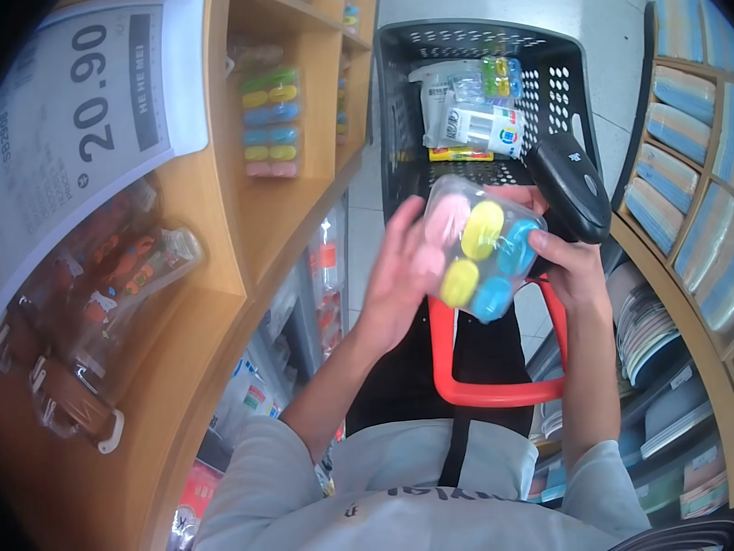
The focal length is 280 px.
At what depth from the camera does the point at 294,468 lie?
0.840 ft

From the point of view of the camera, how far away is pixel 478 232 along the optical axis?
0.23 meters

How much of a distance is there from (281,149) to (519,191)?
1.438ft

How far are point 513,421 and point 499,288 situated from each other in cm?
32.8

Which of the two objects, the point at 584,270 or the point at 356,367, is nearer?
the point at 584,270

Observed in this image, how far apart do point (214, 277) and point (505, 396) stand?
40.3 cm

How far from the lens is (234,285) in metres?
0.29

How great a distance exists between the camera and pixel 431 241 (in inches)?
10.08

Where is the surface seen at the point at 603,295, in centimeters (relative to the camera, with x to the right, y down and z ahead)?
(23.0, 1.7, 20.5)

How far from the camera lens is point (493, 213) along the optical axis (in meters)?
0.22

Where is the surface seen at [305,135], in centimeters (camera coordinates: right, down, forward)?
(-13.3, -29.9, 54.5)

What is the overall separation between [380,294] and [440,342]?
182mm

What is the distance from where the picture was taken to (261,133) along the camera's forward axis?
1.551 feet

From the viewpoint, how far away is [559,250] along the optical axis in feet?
0.63

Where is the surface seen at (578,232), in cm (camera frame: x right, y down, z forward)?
(16.9, -3.7, 18.0)

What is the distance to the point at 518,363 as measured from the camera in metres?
0.54

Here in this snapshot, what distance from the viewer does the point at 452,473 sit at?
34.1cm

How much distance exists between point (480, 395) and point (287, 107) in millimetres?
578

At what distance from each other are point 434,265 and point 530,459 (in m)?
0.46
